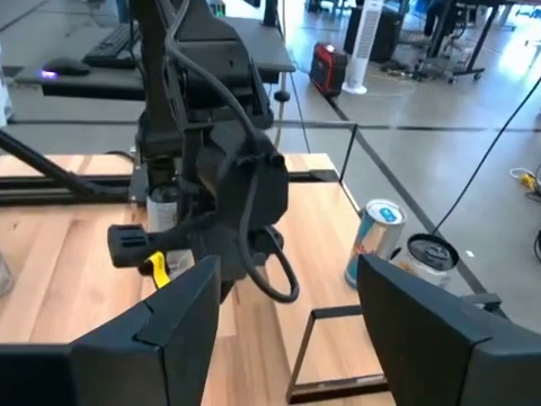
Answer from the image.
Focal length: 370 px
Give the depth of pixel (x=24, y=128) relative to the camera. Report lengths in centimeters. 249.4 cm
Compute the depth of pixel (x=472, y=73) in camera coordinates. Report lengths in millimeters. 4667 mm
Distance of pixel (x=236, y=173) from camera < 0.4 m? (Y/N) Y
